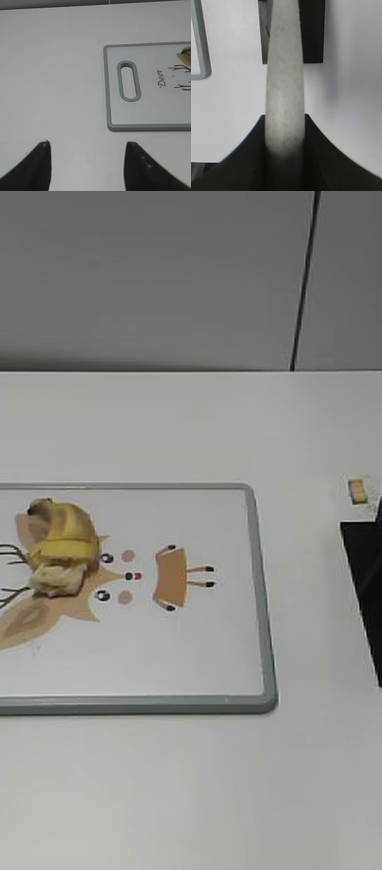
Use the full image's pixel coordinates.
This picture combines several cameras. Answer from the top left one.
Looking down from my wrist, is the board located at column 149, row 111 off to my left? No
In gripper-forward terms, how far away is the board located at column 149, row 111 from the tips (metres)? 0.260 m
